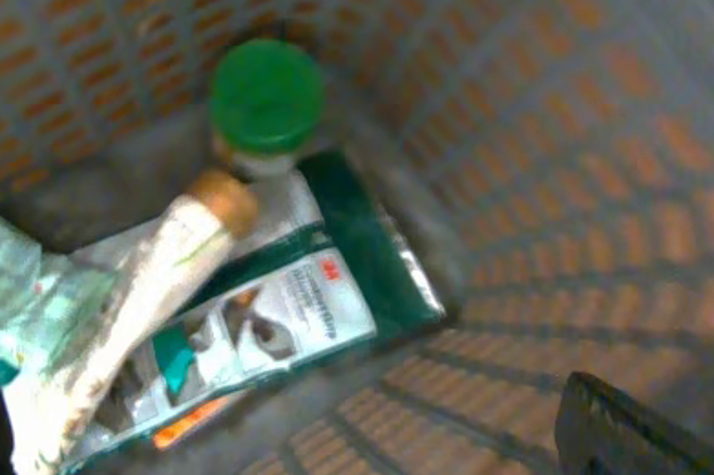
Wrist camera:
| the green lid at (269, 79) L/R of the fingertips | left |
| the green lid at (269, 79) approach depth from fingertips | 29.2 cm |
